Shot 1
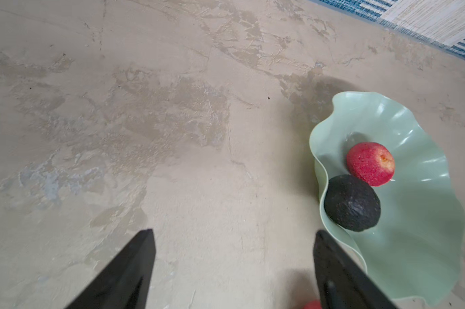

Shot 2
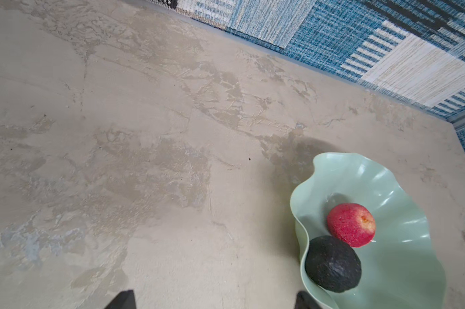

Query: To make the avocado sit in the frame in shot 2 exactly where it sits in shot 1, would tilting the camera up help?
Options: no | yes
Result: no
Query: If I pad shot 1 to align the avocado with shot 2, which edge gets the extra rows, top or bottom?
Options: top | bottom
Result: top
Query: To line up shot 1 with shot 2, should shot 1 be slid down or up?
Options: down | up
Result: down
